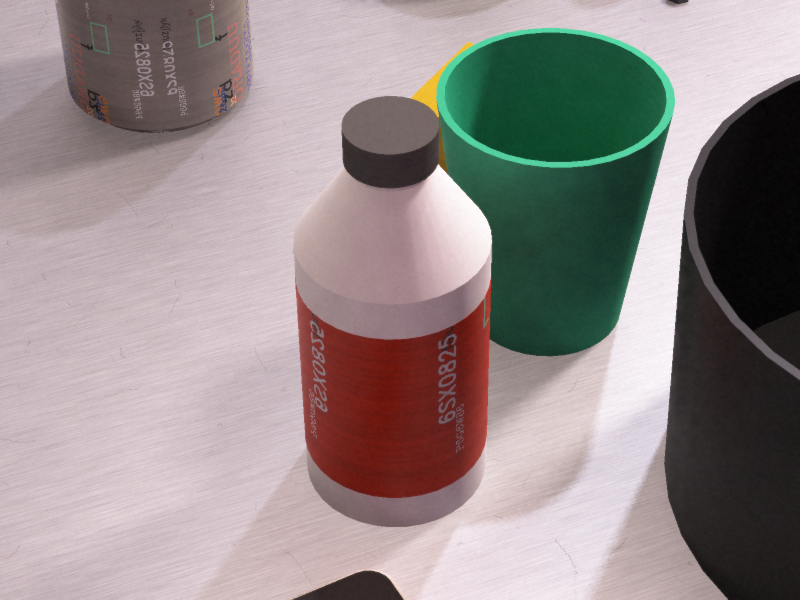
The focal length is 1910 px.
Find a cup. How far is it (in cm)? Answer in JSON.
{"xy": [556, 207], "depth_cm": 66.1}
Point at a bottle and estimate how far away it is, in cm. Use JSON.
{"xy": [393, 324], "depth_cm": 59.6}
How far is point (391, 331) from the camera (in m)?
0.60
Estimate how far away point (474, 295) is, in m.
0.61
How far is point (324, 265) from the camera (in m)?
0.60
